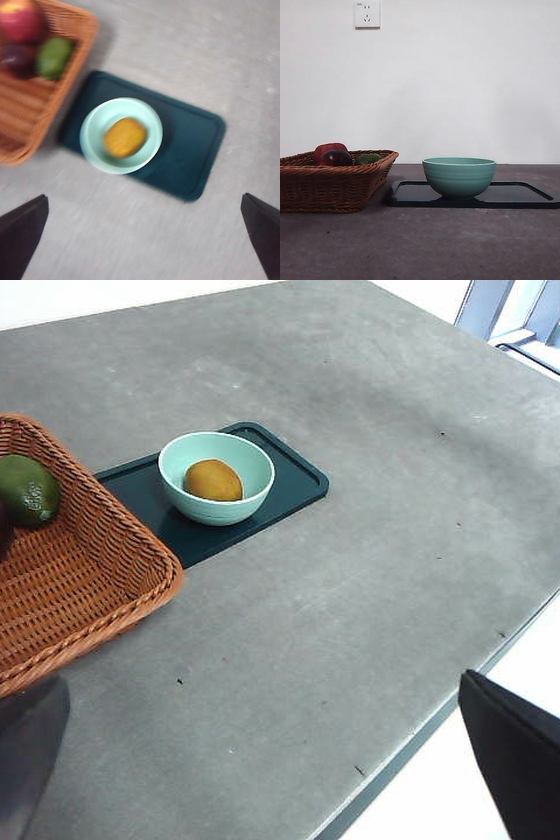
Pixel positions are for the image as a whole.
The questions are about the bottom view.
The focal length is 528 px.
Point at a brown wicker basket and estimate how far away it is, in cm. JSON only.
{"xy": [14, 573], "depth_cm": 47.1}
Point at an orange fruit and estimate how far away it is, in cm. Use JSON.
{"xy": [214, 478], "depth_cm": 54.5}
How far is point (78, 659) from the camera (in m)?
0.434
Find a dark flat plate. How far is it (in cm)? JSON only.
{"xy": [287, 478], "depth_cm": 64.0}
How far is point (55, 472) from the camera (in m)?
0.514
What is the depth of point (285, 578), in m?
0.534
